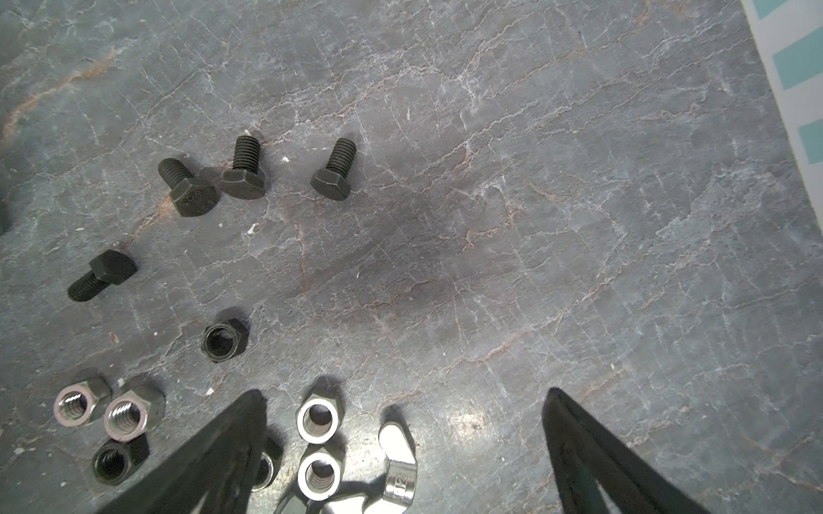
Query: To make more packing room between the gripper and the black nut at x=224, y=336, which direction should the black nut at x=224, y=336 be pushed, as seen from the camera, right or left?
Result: Left
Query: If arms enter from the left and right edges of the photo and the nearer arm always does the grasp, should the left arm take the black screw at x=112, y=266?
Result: Yes
